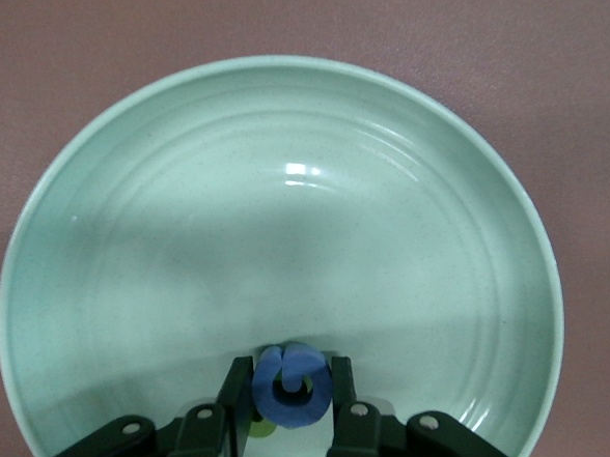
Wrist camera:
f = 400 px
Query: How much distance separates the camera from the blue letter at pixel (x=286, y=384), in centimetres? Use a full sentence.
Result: In this image, the depth of the blue letter at pixel (x=286, y=384) is roughly 15 cm.
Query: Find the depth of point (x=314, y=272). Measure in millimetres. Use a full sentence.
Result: Point (x=314, y=272) appears at a camera distance of 157 mm.
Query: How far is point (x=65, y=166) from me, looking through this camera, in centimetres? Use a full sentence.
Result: The estimated depth of point (x=65, y=166) from the camera is 13 cm.
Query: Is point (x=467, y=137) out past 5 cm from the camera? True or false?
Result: True
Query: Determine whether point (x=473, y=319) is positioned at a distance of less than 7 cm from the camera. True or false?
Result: False
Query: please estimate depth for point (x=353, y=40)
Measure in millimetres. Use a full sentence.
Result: The camera is separated from point (x=353, y=40) by 148 mm.
